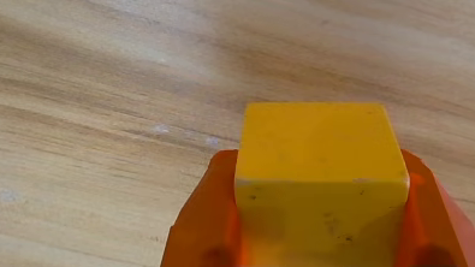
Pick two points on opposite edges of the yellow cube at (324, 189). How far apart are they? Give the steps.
Real size ≈ 4.1 cm
Edges: (234, 194), (409, 186)
Size in pixels = sqrt((409 - 234)^2 + (194 - 186)^2) = 175 px
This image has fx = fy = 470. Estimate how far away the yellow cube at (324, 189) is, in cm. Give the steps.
Distance from the camera = focal length * real size / size in pixels = 470 * 4.1 / 175 = 11.0 cm
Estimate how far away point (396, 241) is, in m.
0.120
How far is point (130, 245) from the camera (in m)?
0.202
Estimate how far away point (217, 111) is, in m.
0.170
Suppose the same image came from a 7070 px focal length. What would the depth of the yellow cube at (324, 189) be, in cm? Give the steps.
Distance from the camera = focal length * real size / size in pixels = 7070 * 4.1 / 175 = 165.6 cm
